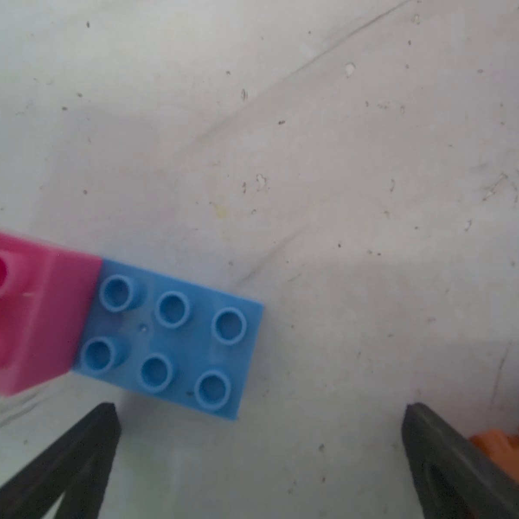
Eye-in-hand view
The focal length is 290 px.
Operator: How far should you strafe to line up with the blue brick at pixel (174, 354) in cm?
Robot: 2.5 cm left
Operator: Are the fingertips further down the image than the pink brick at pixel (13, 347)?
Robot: Yes
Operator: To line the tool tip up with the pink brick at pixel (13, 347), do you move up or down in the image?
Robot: Up
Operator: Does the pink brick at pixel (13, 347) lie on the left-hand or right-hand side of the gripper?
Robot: Left
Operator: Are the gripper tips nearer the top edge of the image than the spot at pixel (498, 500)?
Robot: Yes
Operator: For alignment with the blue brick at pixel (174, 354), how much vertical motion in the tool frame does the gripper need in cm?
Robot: 2.8 cm up
